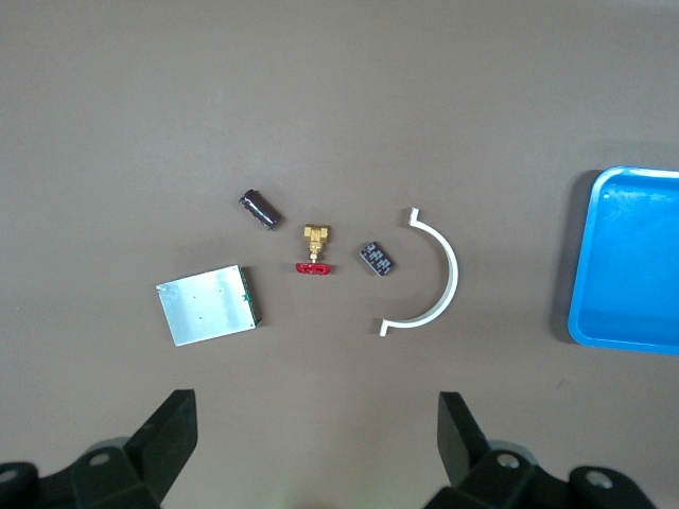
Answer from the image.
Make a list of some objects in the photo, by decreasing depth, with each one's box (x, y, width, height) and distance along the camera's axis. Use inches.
- blue plastic tray: [569, 166, 110, 188], 24.2 in
- silver metal box: [157, 265, 103, 81], 24.1 in
- black rectangular component: [360, 242, 35, 34], 24.0 in
- white curved handle: [380, 208, 78, 128], 24.0 in
- brass valve: [304, 224, 25, 39], 23.8 in
- black cylindrical capacitor: [239, 189, 43, 41], 23.6 in

